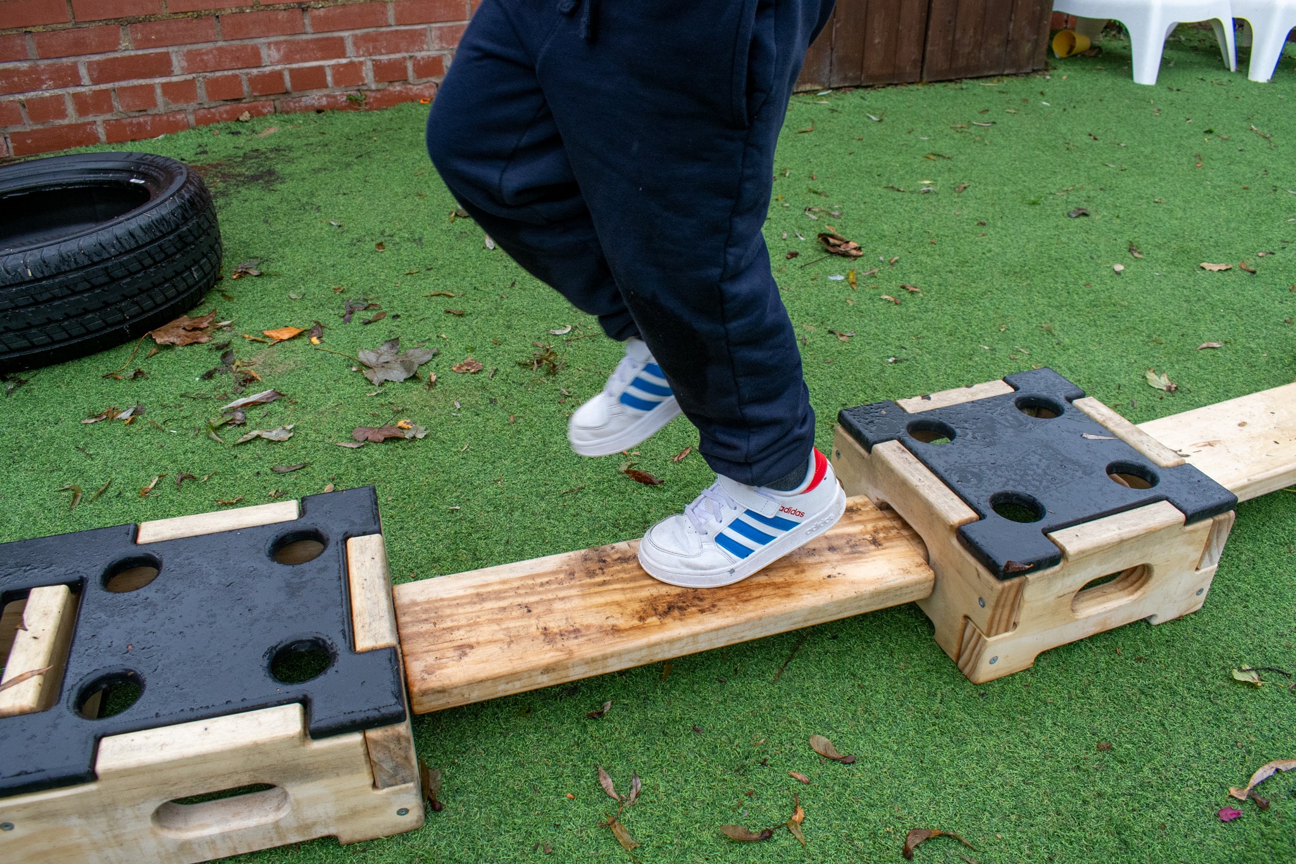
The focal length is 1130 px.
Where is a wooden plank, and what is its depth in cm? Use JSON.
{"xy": [633, 610], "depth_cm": 107.8}
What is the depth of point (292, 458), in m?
1.422
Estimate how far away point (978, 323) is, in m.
1.729
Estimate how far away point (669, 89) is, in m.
0.804
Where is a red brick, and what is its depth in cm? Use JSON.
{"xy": [53, 137], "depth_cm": 233.1}
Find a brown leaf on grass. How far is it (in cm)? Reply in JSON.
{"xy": [393, 361], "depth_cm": 161.9}
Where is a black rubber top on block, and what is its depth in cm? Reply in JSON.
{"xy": [1033, 466], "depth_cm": 115.4}
